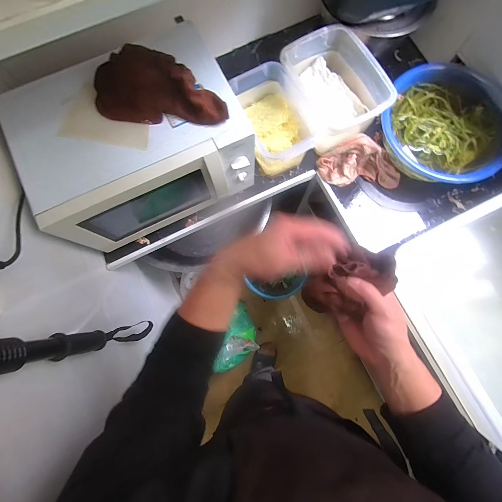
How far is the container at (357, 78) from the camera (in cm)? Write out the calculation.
Endpoints: (308, 34), (362, 133)
Actual size ≈ 28.5 cm
Apparent size = √((362 - 308)² + (133 - 34)²) = 113 px
Focal length ≈ 270 px
Depth = focal length × actual size / apparent size = 270 × 28.5 / 113 = 68.1 cm
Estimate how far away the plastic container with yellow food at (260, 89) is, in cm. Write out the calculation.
Endpoints: (250, 70), (293, 168)
Actual size ≈ 27.0 cm
Apparent size = √((293 - 250)² + (168 - 70)²) = 107 px
Depth = focal length × actual size / apparent size = 270 × 27.0 / 107 = 68.1 cm
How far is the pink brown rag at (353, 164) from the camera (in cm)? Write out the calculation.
Endpoints: (317, 168), (399, 171)
Actual size ≈ 21.7 cm
Apparent size = √((399 - 317)² + (171 - 168)²) = 82 px
Depth = focal length × actual size / apparent size = 270 × 21.7 / 82 = 71.5 cm
